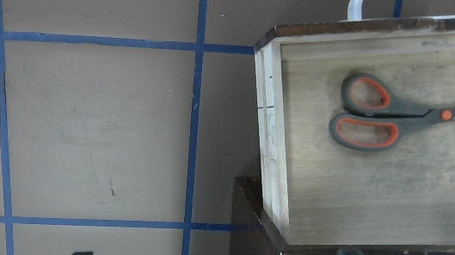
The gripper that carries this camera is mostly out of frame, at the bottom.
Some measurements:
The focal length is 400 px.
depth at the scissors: 407 mm.
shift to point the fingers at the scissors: 180 mm right, then 27 mm up.
